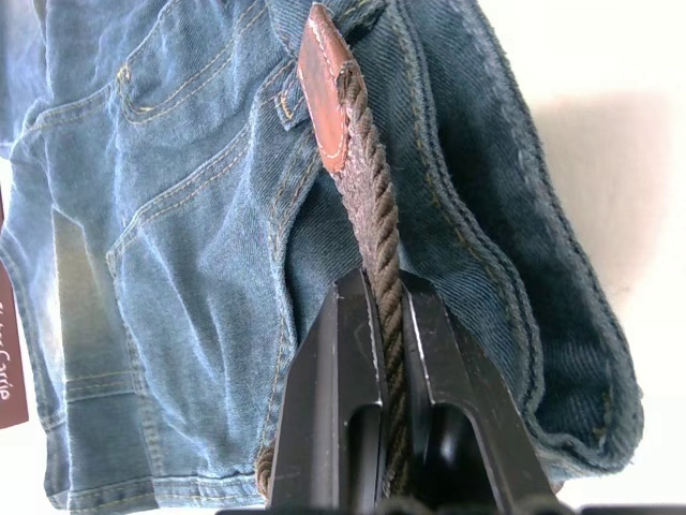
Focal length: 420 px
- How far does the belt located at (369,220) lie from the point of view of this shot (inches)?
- approximately 3.2 in
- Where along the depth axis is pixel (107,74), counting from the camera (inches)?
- approximately 9.2 in
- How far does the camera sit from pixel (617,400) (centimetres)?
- approximately 8.5 cm
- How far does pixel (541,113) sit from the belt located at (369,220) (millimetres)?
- approximately 46 mm
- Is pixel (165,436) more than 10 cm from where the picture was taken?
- yes
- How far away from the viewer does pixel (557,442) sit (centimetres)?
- approximately 8.6 cm
